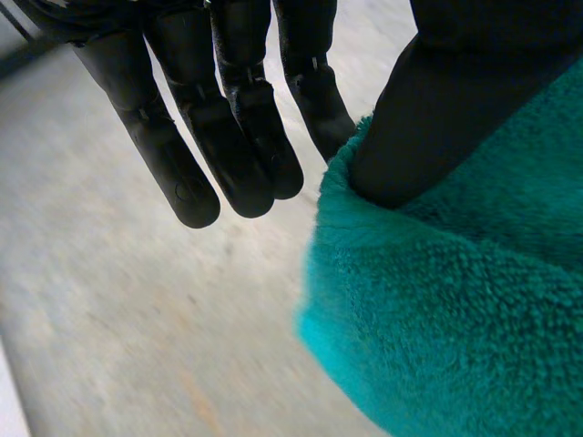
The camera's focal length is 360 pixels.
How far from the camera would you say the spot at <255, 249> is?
The camera is 61.7 cm from the spot at <255, 249>.
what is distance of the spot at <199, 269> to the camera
That's 61.8 cm.
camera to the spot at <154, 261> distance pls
Depth: 64.7 cm.
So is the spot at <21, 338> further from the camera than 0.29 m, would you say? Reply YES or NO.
YES.
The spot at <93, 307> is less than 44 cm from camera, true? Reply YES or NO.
NO.
